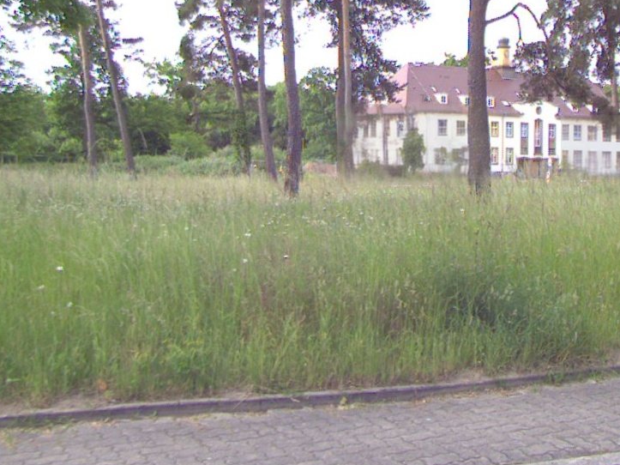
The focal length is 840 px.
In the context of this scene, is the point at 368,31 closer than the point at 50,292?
No

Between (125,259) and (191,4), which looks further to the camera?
(191,4)

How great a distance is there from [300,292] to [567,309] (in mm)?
2037

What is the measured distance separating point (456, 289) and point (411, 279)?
0.36m

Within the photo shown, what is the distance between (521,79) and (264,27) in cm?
3968

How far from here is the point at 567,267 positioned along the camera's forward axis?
693cm

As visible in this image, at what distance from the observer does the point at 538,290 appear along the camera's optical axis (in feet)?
21.1

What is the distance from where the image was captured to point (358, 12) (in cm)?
5771

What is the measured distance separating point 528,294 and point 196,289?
2487 millimetres

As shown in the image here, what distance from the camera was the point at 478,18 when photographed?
17548 millimetres

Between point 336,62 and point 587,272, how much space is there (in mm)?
46112

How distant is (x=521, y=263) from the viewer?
6.99 m

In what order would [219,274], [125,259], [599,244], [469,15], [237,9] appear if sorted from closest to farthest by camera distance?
[219,274]
[125,259]
[599,244]
[469,15]
[237,9]

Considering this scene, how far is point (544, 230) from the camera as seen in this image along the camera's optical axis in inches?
291

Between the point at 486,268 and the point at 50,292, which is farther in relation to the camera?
the point at 486,268

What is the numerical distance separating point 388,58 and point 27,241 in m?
52.0

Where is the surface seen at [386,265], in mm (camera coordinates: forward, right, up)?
(6593, 592, -238)

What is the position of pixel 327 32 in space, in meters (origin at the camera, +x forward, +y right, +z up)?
(51.48, 1.08, 11.92)

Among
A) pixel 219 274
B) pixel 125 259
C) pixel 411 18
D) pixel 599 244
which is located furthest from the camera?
pixel 411 18

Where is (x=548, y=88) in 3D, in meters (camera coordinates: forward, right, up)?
(17.92, 5.12, 2.97)

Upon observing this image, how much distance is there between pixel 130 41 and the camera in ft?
181

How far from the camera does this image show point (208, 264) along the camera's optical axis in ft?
20.8

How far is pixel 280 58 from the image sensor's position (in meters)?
27.4
